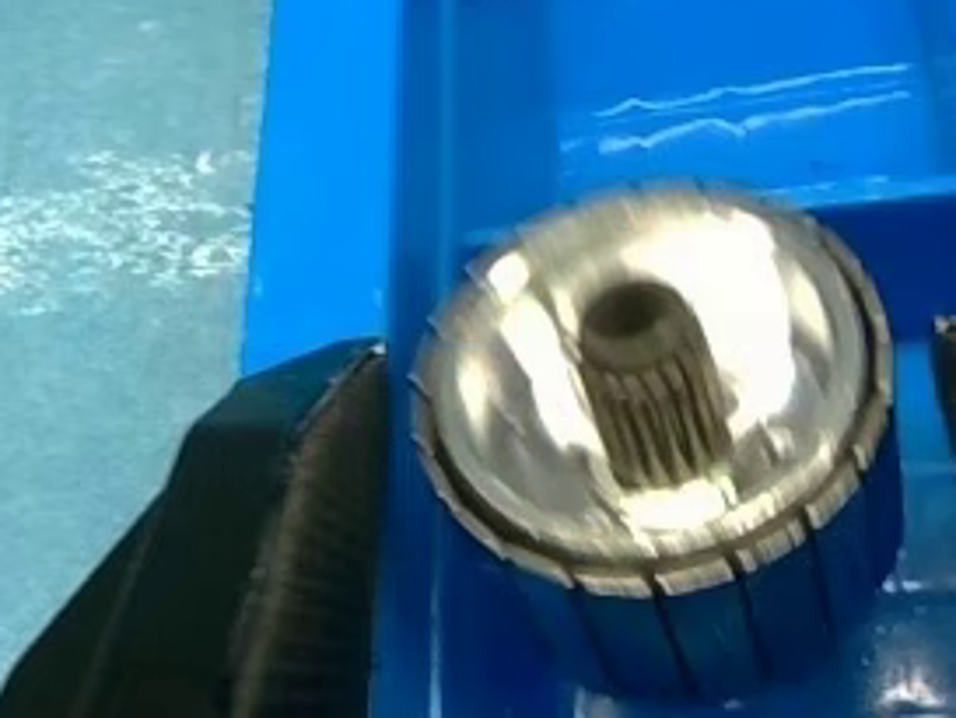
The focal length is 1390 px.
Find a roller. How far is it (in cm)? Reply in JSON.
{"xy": [660, 432], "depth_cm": 10.1}
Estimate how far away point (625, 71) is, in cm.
17.1
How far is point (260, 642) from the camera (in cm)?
6.9
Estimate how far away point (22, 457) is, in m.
0.19
